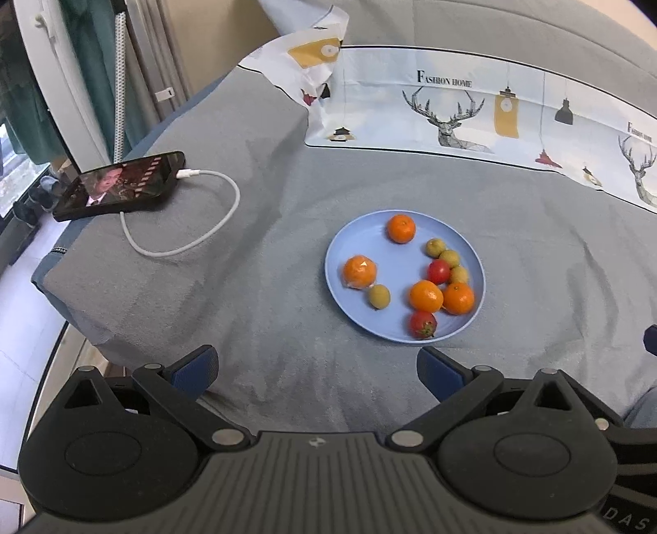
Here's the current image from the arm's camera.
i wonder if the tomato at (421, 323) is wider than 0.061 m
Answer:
No
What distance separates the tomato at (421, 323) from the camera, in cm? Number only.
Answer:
30.4
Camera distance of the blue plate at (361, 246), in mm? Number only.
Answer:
396
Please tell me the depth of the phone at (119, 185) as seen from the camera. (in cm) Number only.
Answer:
24.9
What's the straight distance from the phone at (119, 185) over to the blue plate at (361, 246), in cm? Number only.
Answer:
30.0
